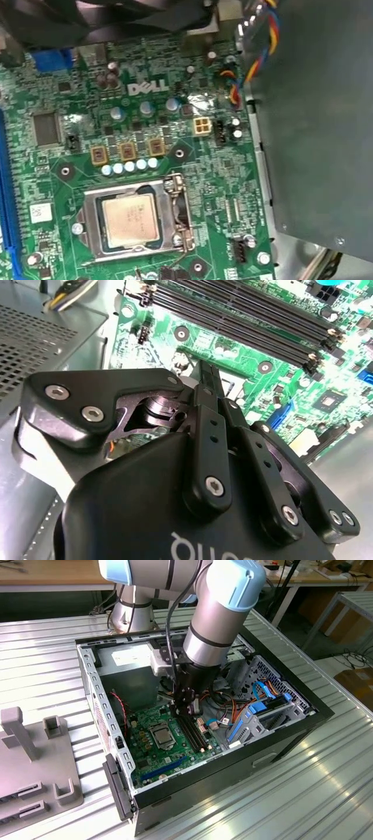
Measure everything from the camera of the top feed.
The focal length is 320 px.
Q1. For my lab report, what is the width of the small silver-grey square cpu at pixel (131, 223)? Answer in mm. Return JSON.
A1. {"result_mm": 33}

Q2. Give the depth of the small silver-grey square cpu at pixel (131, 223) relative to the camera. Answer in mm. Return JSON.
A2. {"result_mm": 202}

